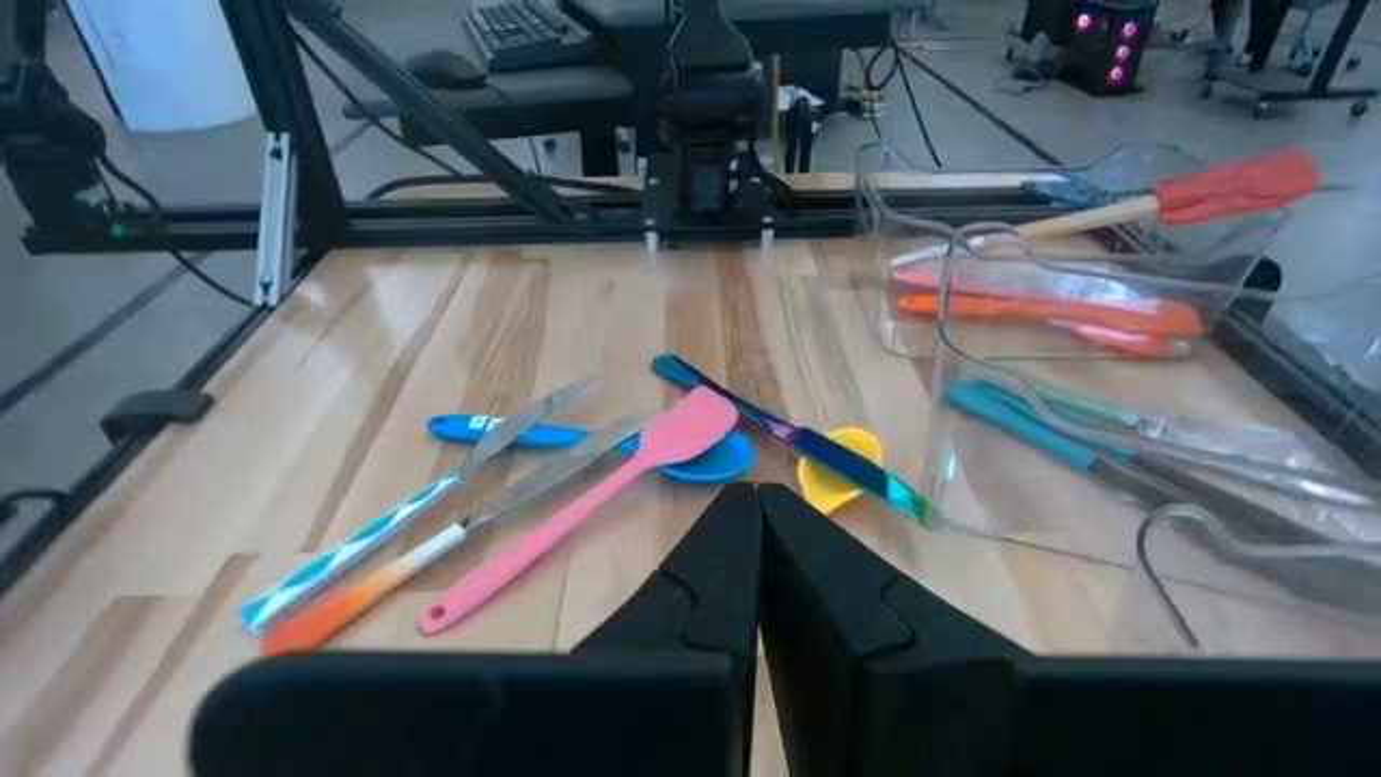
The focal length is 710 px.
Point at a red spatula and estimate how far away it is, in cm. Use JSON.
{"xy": [1235, 191], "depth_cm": 46.0}
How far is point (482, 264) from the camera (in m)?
0.633
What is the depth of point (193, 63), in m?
3.351
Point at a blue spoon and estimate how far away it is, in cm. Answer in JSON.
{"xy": [721, 465], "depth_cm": 39.7}
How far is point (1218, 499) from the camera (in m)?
0.383
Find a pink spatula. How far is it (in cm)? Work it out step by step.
Position in the image: (698, 421)
Edge pixels: (418, 623), (726, 400)
Apparent size = sqrt((726 - 418)^2 + (623 - 400)^2) = 380 px
Real size: about 20.4 cm
Distance from the camera = focal length * real size / apparent size = 710 * 20.4 / 380 = 38.1 cm
